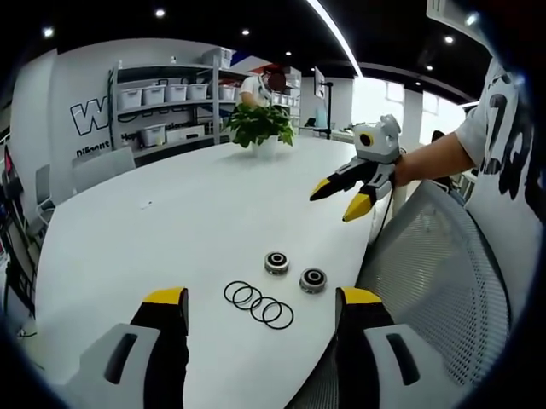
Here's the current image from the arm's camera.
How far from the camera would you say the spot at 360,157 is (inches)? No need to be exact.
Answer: 12 inches.
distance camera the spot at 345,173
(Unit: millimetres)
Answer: 293 millimetres.
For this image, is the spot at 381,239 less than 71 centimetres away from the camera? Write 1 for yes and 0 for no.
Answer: 1
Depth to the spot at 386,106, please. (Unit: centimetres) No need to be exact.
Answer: 374 centimetres.
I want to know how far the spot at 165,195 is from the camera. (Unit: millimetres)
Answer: 546 millimetres.
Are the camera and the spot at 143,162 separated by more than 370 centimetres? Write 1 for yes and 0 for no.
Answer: 0
